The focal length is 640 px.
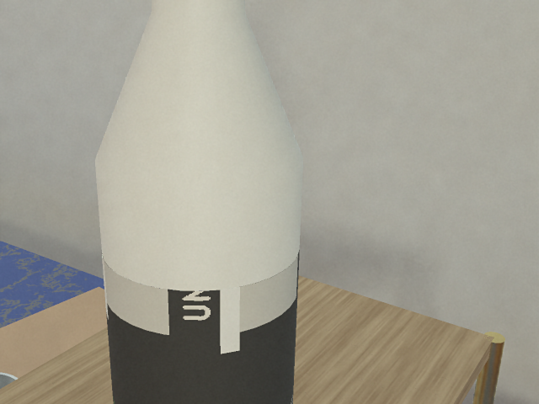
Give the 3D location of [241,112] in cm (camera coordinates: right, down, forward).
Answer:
(-0.9, -2.9, 20.7)

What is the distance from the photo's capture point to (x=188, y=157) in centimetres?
20.2

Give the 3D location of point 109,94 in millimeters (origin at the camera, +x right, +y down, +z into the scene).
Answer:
(-284, -191, 1139)

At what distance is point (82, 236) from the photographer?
129.7 cm

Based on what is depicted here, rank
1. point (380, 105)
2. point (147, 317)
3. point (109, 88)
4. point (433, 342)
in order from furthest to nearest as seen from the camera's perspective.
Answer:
point (109, 88)
point (380, 105)
point (433, 342)
point (147, 317)

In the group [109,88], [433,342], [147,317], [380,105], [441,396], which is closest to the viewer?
[147,317]

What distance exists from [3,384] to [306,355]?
0.374 metres

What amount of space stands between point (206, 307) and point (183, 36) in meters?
0.090

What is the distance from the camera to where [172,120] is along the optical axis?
203 mm

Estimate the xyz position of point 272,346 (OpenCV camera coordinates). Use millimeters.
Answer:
(1, 53, 237)

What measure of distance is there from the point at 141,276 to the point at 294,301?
6.2 centimetres

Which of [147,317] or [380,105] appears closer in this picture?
[147,317]

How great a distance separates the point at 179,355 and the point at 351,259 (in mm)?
759

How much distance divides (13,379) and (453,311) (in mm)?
577

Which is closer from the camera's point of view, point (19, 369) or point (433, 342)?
point (433, 342)

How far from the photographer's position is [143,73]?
0.209 m

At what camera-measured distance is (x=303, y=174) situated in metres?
0.968

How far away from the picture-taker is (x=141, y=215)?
0.209 meters

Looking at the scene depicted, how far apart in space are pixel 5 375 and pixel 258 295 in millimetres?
521

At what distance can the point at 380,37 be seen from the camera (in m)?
0.842

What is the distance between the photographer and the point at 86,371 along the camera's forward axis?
41.8cm

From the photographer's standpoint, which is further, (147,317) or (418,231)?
(418,231)

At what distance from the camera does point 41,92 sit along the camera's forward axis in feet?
4.055
